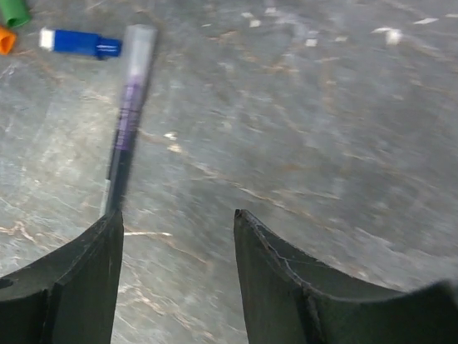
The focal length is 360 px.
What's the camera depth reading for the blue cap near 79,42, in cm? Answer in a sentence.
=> I'd say 17.8 cm.
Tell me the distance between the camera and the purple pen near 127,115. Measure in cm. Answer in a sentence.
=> The camera is 19.2 cm from the purple pen near 127,115.
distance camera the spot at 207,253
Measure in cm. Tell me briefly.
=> About 20.6 cm from the camera.
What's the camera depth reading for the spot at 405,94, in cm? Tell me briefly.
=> Depth: 20.4 cm.
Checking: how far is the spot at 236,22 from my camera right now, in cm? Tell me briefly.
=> Estimated at 19.3 cm.
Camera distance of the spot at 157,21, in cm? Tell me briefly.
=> Maybe 19.0 cm.
